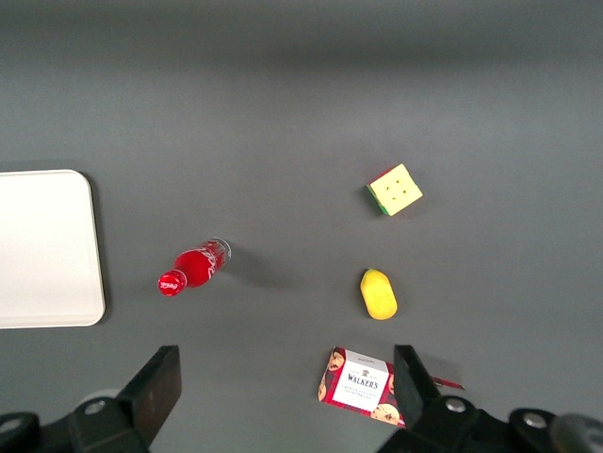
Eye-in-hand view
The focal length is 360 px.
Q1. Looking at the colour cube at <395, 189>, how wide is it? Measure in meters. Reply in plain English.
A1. Roughly 0.060 m.

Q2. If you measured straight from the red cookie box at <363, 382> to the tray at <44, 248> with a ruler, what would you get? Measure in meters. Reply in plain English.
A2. Best guess: 0.581 m.

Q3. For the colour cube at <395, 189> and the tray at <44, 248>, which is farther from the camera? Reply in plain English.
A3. I'd go with the tray.

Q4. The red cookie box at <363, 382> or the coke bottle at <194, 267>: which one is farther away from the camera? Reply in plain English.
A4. The red cookie box lies farther out.

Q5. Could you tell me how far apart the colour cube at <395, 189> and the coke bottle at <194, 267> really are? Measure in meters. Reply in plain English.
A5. Around 0.302 m, point to point.

